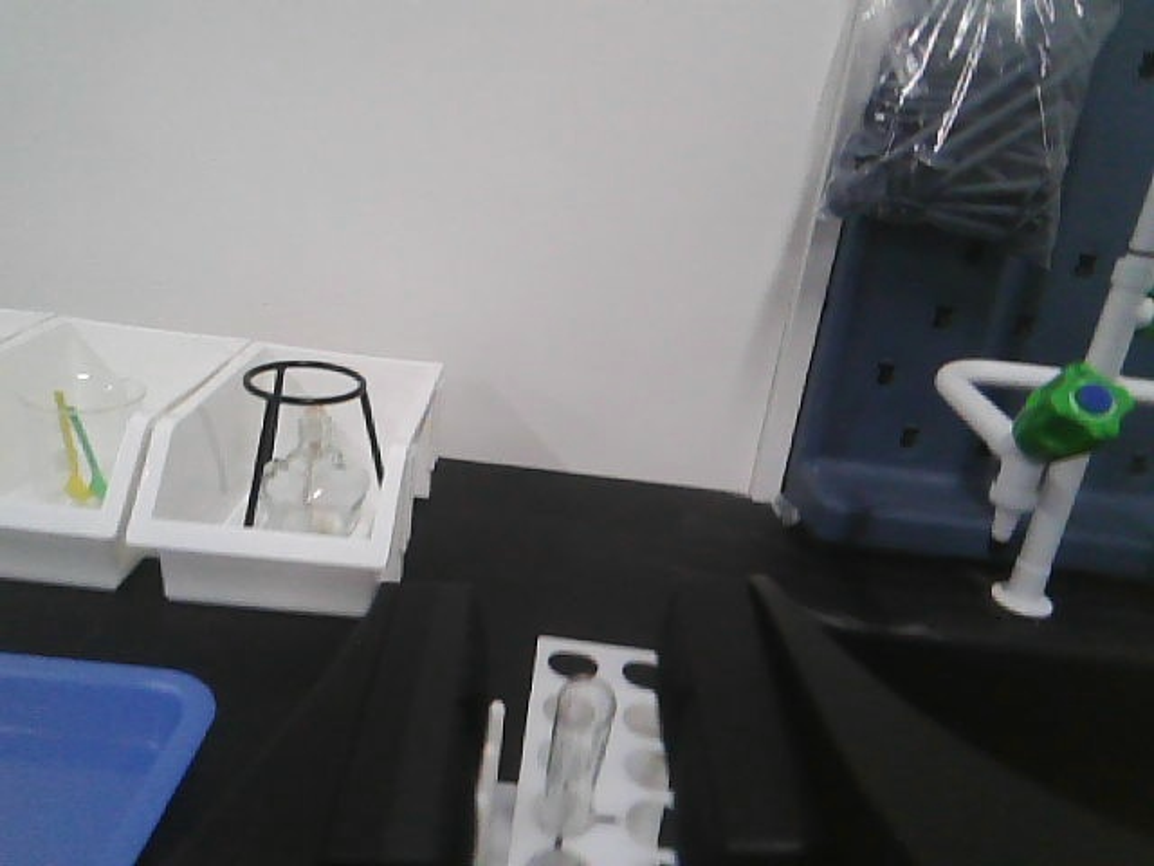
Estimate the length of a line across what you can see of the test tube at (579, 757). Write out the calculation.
Physical size ≈ 1.9 cm
Edge pixels: (550, 751), (601, 762)
Apparent size = √((601 - 550)² + (762 - 751)²) = 52 px
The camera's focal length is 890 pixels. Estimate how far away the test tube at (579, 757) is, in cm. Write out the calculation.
Depth = focal length × physical size / apparent size = 890 × 1.9 / 52 = 32.5 cm
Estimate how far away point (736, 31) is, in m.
0.707
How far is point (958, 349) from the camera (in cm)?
76.4
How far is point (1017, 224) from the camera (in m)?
0.667
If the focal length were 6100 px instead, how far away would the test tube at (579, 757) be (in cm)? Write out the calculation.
Depth = focal length × physical size / apparent size = 6100 × 1.9 / 52 = 222.9 cm
